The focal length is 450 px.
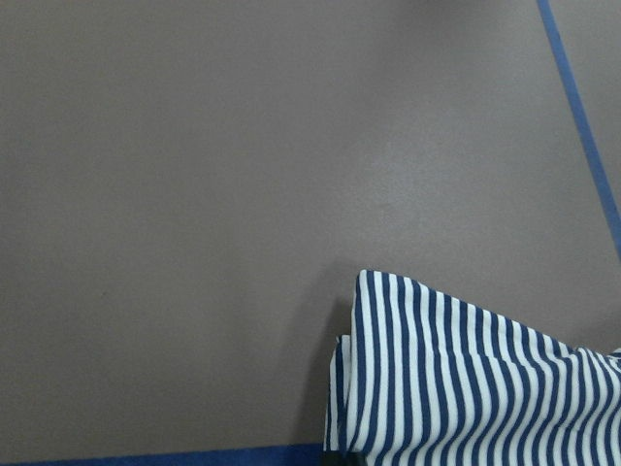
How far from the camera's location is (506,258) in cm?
23.1

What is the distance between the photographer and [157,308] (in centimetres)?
18.9

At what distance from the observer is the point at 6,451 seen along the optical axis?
161mm

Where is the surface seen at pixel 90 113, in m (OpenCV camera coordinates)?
(-0.105, -0.058, 0.214)

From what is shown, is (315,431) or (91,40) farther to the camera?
(91,40)

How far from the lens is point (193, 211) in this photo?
0.679 ft

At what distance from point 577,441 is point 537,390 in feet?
0.11

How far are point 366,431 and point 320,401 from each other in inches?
0.99

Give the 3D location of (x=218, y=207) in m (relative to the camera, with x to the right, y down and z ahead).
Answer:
(-0.043, -0.013, 0.210)

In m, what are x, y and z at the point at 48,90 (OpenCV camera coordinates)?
(-0.125, -0.069, 0.214)

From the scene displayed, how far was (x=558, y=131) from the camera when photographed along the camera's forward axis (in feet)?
0.88

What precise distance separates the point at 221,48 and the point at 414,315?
171mm

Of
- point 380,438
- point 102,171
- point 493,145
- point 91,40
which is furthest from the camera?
point 493,145

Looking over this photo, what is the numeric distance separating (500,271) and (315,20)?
174 mm

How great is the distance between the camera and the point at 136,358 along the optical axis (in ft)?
0.59

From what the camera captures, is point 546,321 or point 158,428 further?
point 546,321

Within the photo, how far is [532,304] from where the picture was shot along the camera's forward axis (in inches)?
8.82

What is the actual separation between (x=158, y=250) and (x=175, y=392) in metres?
0.06

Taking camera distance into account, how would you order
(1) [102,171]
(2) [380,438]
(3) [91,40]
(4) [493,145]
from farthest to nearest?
(4) [493,145] > (3) [91,40] > (1) [102,171] > (2) [380,438]

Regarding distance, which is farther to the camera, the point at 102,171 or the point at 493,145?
the point at 493,145

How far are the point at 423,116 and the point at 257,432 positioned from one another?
184 millimetres

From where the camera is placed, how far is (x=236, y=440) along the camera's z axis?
0.580 feet

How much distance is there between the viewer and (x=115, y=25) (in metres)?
0.23
